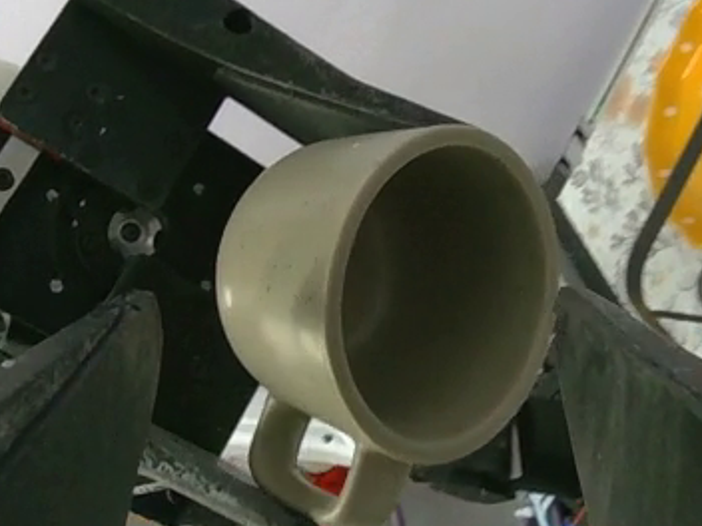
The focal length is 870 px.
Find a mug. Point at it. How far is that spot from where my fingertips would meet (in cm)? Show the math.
Where the fingertips would meet: at (356, 301), depth ≈ 14.9 cm
Mug: at (391, 244), depth ≈ 21.5 cm
Forward = object depth − fingertip depth = 21.5 − 14.9 = 6.6 cm
Right of the fingertips ≈ 0.8 cm
Down from the fingertips ≈ -0.6 cm
Straight-line distance = √(forward² + right² + down²) = √(6.6² + 0.8² + (-0.6)²) = 6.7 cm
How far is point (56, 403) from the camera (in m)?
0.10
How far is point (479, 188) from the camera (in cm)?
19.4
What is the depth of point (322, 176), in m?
0.17
